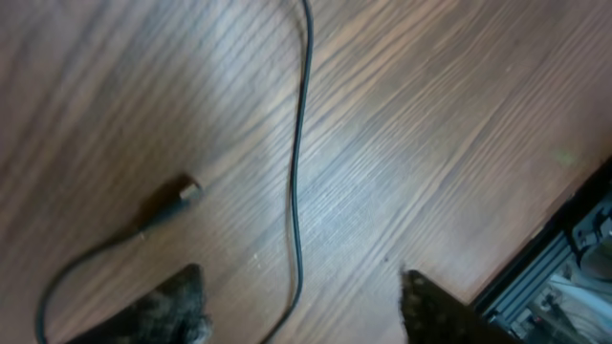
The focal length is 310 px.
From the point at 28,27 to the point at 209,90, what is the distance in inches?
3.78

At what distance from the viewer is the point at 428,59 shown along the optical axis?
0.26 metres

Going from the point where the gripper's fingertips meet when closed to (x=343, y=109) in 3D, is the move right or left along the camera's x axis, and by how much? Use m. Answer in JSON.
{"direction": "right", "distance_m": 0.030}

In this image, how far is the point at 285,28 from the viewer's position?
0.684ft

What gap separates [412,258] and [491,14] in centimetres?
24.0

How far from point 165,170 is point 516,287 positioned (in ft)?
1.40

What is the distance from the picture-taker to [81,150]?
7.51 inches

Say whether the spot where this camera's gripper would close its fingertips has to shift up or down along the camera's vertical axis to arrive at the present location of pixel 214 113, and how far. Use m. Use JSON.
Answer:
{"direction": "up", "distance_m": 0.074}

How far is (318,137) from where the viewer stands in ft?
0.80

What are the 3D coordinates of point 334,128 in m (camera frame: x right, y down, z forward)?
(0.022, -0.035, 0.246)

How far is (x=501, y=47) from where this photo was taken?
277 millimetres

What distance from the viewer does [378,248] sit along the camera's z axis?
30.7 centimetres

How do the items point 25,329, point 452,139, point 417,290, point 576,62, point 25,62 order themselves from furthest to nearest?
point 576,62, point 452,139, point 25,329, point 25,62, point 417,290

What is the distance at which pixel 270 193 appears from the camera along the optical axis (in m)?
0.24

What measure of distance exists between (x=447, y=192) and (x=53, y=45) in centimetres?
32.9

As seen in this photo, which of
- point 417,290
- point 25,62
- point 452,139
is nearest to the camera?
point 417,290

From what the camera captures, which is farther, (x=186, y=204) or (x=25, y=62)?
(x=186, y=204)

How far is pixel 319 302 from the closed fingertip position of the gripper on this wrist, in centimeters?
23.0

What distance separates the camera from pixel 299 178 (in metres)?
0.25

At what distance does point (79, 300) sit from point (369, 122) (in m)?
0.26

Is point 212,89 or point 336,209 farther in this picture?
point 336,209

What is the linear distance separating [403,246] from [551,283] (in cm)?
25.8

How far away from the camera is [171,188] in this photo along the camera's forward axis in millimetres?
218

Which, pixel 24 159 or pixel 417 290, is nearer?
pixel 417 290

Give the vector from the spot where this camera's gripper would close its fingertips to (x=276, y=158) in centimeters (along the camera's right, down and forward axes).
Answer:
(-2.2, -4.5, 14.2)

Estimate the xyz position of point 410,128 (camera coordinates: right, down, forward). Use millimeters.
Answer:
(91, -39, 272)

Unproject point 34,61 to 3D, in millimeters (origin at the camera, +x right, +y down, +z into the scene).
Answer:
(-150, -61, 169)
